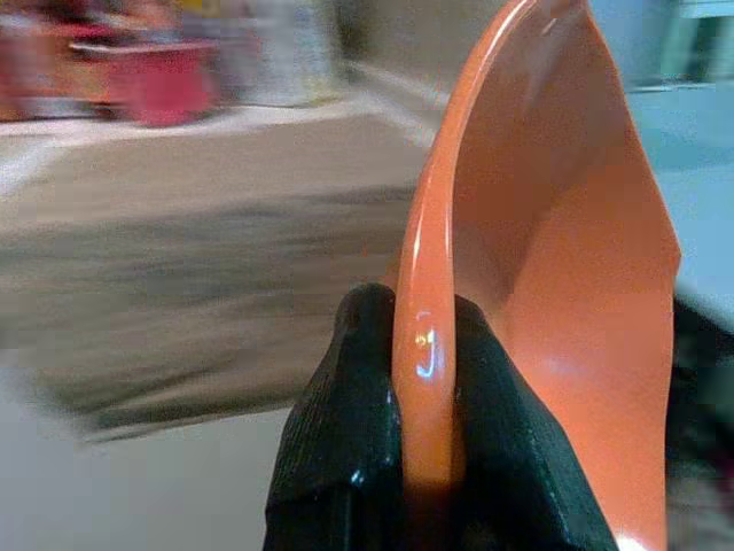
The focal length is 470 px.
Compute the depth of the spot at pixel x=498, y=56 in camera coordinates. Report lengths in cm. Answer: 8.8 centimetres
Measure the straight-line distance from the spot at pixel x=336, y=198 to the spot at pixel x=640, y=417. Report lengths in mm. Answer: 209 millimetres
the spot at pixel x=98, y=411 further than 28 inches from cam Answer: No
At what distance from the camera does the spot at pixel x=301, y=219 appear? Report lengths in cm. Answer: 30.7 centimetres
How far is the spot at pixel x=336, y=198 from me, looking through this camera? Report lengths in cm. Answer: 30.7 centimetres
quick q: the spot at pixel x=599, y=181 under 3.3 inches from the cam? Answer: No
